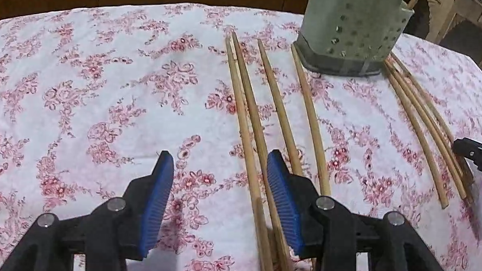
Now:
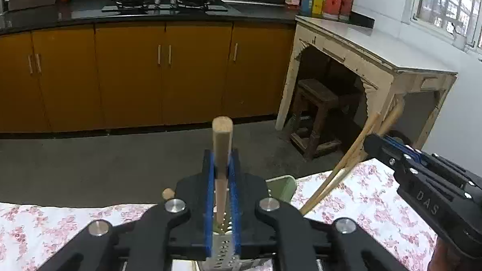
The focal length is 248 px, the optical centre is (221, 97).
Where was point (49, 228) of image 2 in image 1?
[108, 19]
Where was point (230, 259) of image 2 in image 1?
[351, 33]
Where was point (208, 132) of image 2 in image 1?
hidden
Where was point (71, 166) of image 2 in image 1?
hidden
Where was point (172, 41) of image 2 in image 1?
out of view
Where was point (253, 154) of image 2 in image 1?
hidden
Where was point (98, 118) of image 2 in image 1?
hidden
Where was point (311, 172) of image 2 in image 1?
hidden
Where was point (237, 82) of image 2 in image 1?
out of view
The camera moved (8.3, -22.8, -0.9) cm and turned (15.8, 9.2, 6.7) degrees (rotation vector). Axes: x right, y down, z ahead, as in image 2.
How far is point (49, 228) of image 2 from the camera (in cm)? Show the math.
Same point in image 1: (108, 19)
Lens distortion: too large to triangulate
Depth by eye ≈ 30.4 cm
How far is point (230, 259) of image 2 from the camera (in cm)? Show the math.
Same point in image 1: (351, 33)
Lens distortion: too large to triangulate
Depth by eye ≈ 27.8 cm
